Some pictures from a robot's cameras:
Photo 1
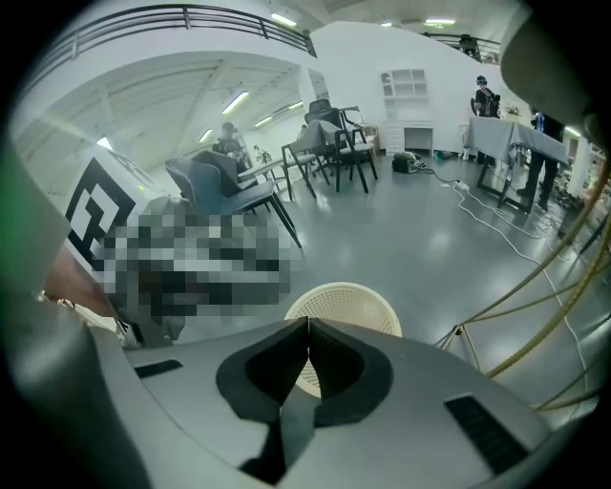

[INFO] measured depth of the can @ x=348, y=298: 0.40 m
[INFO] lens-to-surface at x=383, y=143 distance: 3.03 m
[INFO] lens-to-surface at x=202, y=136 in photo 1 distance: 3.94 m
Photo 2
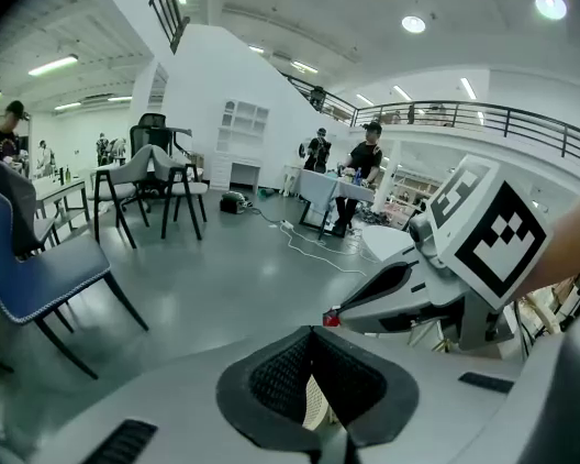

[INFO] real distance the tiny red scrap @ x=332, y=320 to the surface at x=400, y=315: 0.08 m
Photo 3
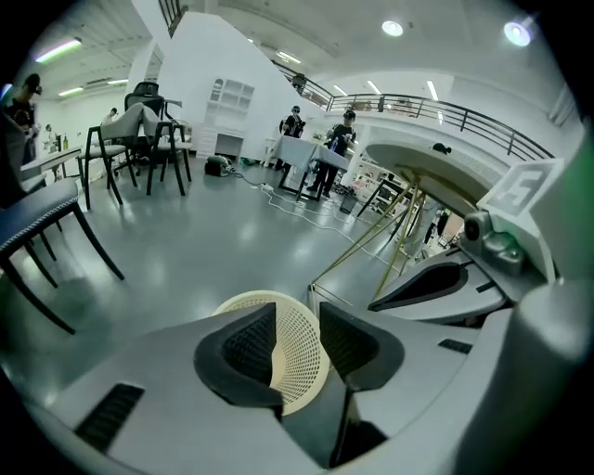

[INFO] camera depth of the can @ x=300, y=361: 0.32 m
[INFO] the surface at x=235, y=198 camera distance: 1.42 m
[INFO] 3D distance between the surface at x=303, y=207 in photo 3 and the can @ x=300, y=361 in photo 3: 1.71 m
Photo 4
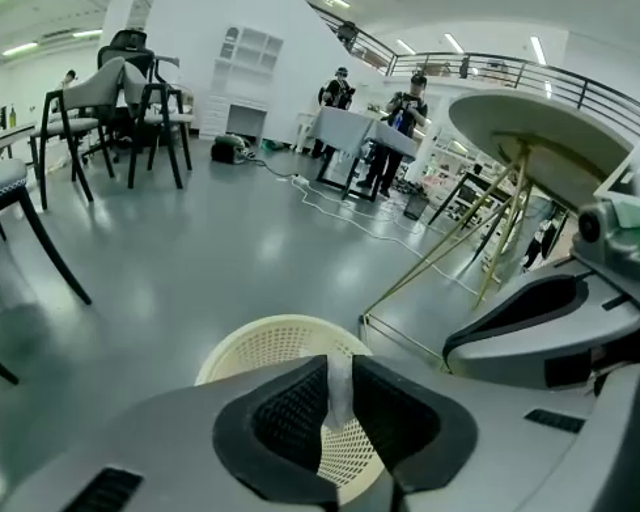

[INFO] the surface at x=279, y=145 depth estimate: 3.59 m
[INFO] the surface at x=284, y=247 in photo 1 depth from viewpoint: 1.09 m
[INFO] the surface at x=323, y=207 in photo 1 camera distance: 1.43 m
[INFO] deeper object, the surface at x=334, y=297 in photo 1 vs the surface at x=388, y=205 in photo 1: the surface at x=388, y=205 in photo 1
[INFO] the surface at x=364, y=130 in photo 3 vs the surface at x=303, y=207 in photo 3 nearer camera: the surface at x=303, y=207 in photo 3
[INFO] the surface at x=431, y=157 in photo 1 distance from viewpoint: 2.20 m
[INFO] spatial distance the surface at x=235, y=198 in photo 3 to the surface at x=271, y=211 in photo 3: 0.42 m
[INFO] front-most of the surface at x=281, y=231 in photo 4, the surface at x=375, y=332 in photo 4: the surface at x=375, y=332 in photo 4
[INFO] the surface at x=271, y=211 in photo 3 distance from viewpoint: 1.45 m
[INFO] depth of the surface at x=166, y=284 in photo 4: 0.62 m
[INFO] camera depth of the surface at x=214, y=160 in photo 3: 1.76 m
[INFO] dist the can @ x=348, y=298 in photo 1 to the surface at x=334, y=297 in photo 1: 0.04 m
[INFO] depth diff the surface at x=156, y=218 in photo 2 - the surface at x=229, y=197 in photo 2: -0.56 m
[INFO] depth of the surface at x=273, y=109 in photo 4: 3.34 m
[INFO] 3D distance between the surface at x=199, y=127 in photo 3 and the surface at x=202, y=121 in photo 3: 0.16 m
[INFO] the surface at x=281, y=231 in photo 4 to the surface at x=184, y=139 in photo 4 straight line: 1.25 m
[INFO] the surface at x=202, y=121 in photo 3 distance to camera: 2.48 m
